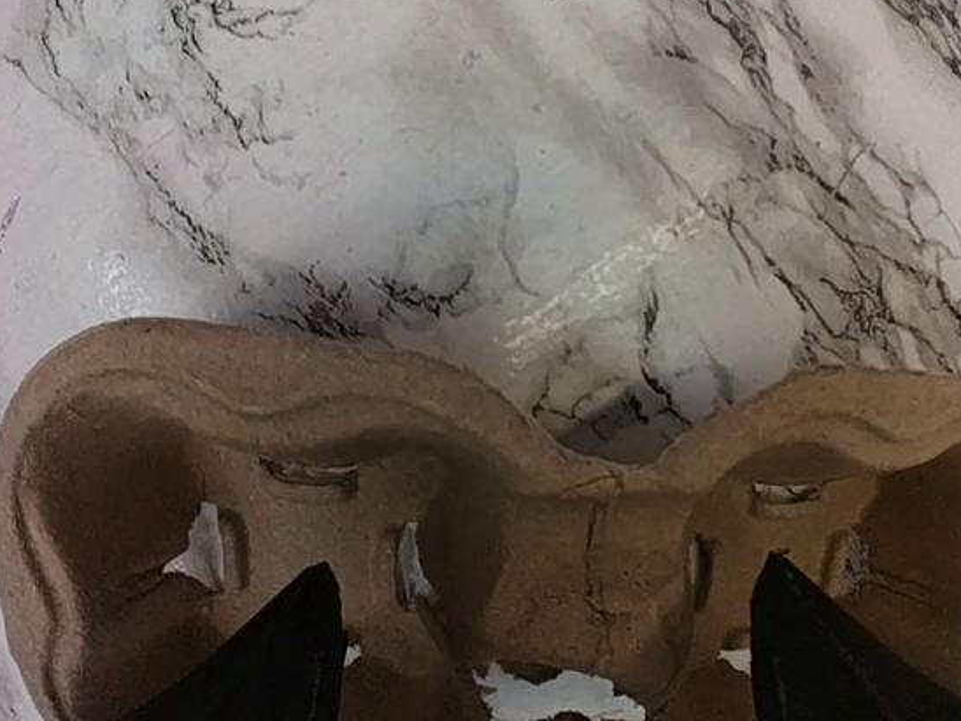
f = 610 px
**Check whether the carrier at (574,495) sits less than 1 cm away from the jaw tips.
A. No
B. Yes**
A

